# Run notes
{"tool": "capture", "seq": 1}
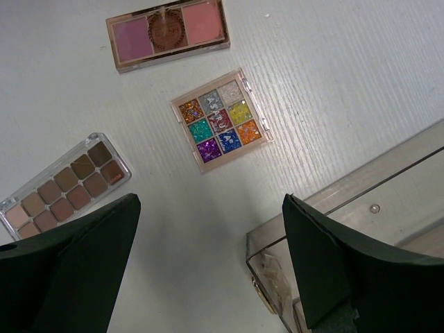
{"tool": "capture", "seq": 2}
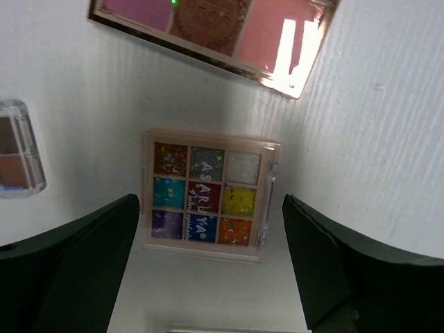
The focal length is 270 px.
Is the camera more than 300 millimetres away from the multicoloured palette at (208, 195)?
Nope

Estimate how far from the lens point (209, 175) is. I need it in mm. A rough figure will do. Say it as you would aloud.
One hundred forty-seven millimetres

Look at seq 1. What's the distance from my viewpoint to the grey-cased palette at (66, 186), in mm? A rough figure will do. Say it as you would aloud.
Two hundred fifty-five millimetres

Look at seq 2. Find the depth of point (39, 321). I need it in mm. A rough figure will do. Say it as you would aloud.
Seventy-two millimetres

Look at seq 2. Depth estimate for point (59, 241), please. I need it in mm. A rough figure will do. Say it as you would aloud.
Eighty-one millimetres

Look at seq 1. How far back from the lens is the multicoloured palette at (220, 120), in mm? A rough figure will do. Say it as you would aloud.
Two hundred forty-two millimetres

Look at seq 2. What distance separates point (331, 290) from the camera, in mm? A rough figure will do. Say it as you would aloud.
Eighty-six millimetres

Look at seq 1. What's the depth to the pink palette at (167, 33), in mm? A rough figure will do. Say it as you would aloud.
Two hundred thirty-eight millimetres

